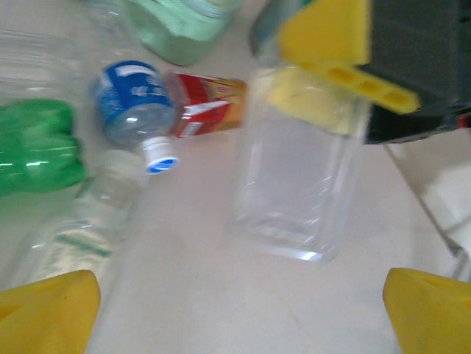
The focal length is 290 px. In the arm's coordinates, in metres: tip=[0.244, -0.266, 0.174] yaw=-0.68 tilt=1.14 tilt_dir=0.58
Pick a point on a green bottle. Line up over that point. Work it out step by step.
Green bottle: pixel (40, 153)
Where the gripper would land: (117, 331)
Error right in the image ≈ -0.079 m
Error up in the image ≈ 0.082 m
Image right, in the arm's axes = (cos(yaw), sin(yaw)) = (cos(-0.68), sin(-0.68)) = (0.778, -0.629)
Image up, in the arm's axes = (-sin(yaw), cos(yaw)) = (0.629, 0.778)
Move = error right × image right + error up × image up = -0.079 × (0.778, -0.629) + 0.082 × (0.629, 0.778) = (-0.010, 0.113) m
New position = tip + move = (0.244, -0.266) + (-0.010, 0.113) = (0.234, -0.153) m
Length of the move = √((-0.010)² + 0.113²) = 0.113 m
Lined up before moving (within 0.02 m)? 0.113 ≥ 0.02, so no
